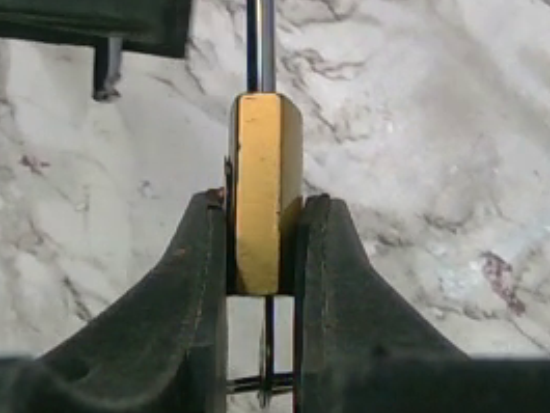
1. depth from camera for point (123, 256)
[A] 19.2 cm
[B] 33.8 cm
[B]
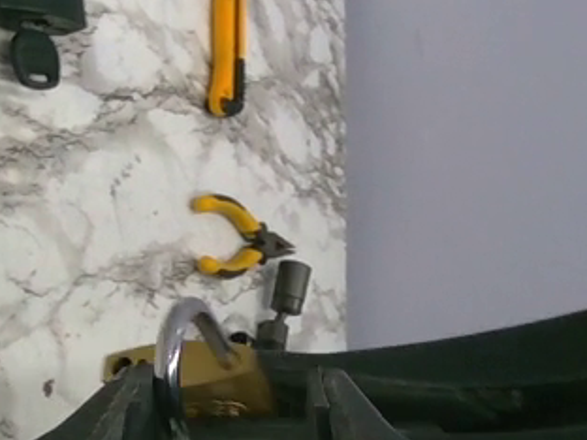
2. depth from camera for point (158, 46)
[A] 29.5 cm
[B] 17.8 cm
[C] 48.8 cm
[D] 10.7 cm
[C]
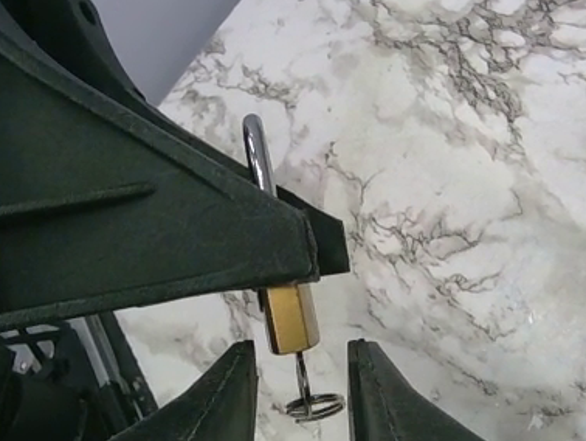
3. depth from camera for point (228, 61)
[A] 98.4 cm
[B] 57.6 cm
[B]
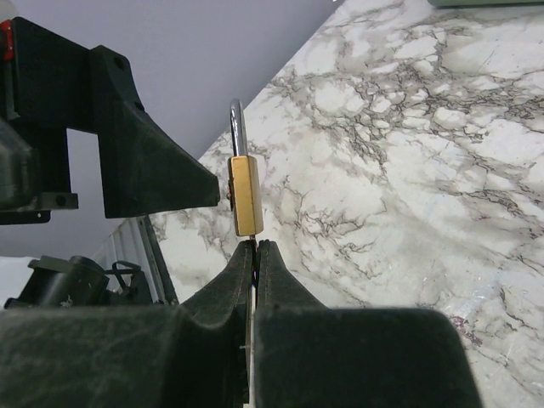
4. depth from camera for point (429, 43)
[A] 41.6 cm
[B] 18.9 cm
[A]
